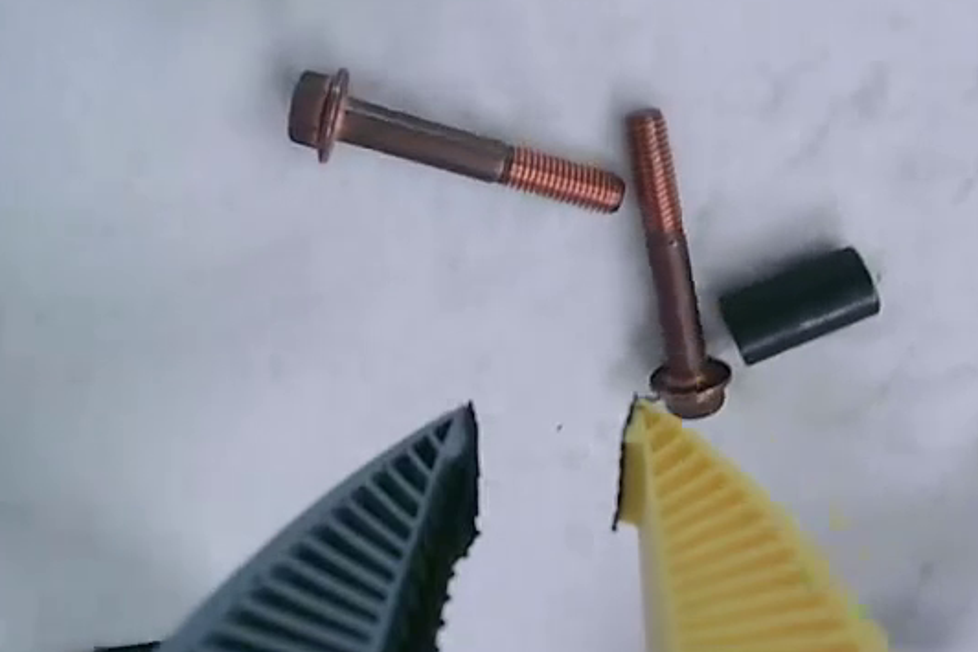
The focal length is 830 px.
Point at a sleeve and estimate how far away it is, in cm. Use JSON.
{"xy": [796, 302], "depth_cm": 19.5}
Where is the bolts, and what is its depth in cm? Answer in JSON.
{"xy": [453, 151], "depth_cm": 18.8}
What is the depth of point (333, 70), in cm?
19.1
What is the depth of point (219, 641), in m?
0.08
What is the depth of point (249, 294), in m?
0.21
